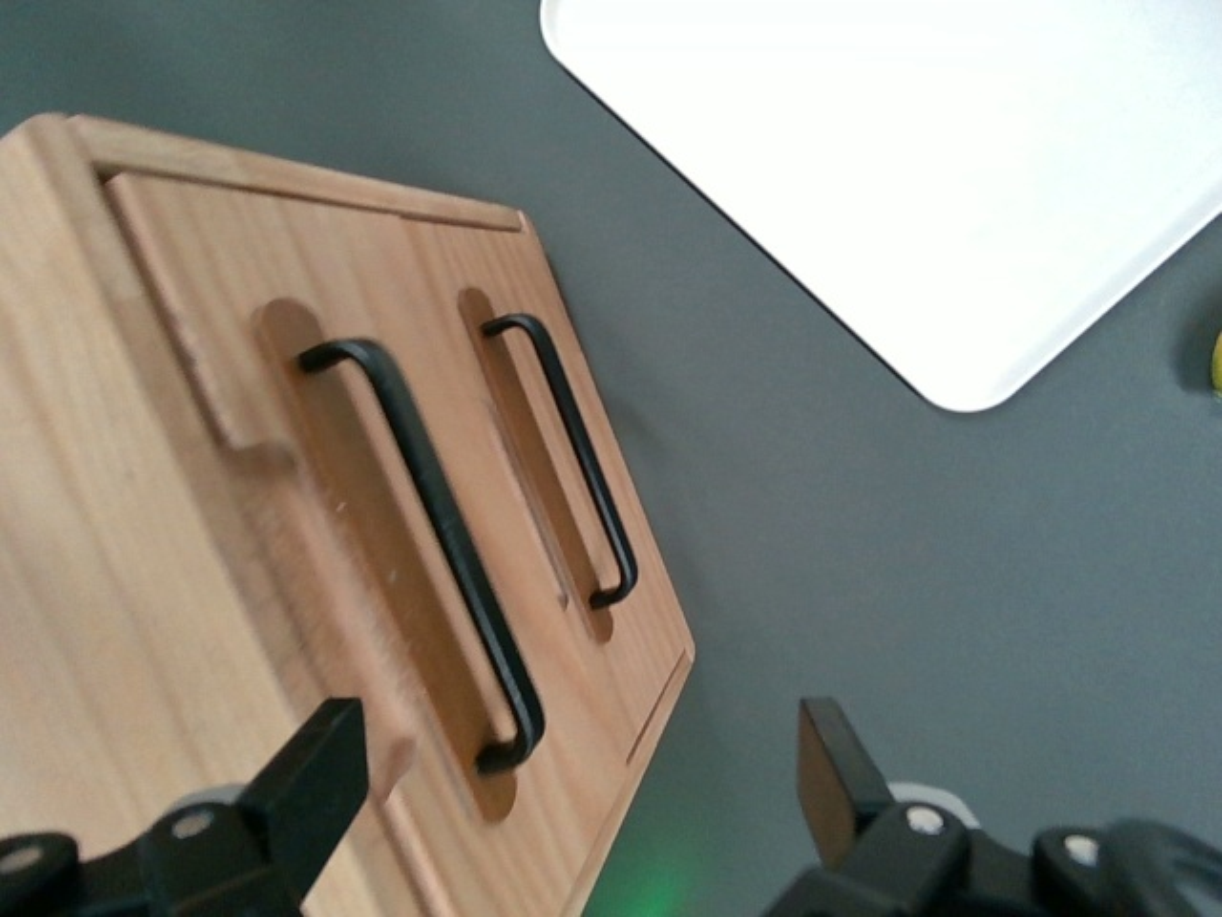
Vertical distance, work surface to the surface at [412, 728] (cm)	29.9
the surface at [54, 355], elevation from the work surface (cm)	33.3
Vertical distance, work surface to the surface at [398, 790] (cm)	31.7
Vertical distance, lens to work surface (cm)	48.7
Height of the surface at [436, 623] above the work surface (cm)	26.7
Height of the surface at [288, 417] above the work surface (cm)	28.9
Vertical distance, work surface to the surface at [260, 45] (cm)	0.0
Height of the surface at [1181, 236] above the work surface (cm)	0.0
